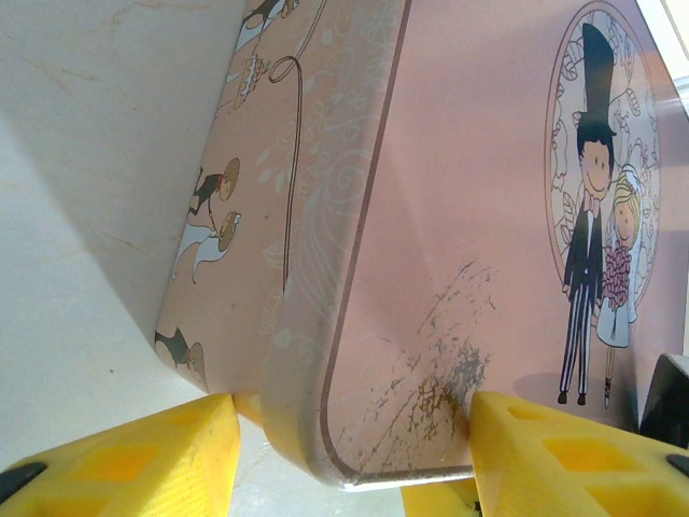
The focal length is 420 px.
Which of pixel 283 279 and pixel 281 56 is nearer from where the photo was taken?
pixel 283 279

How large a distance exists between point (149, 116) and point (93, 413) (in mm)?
88

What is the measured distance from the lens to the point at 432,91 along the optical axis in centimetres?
9.1

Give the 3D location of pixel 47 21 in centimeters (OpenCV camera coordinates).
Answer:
(-7.9, -6.3, 11.1)

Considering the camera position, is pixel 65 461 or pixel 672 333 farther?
pixel 672 333

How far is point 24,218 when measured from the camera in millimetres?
109

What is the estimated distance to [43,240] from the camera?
11.1 cm

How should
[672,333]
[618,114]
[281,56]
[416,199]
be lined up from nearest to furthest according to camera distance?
[416,199] → [281,56] → [618,114] → [672,333]

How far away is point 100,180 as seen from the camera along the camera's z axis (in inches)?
4.72

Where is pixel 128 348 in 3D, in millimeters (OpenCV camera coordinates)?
(-64, 27, 125)

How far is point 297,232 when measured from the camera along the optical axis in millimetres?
89

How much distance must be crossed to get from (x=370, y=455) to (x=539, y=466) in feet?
0.10

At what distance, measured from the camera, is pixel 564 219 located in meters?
0.13

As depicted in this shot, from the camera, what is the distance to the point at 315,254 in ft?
0.26

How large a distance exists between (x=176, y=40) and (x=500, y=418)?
139mm

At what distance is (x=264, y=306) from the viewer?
93 millimetres

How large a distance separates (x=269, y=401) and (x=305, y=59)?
8.2cm

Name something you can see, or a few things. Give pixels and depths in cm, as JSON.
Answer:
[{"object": "cartoon wedding couple", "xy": [587, 242], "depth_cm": 14.3}]
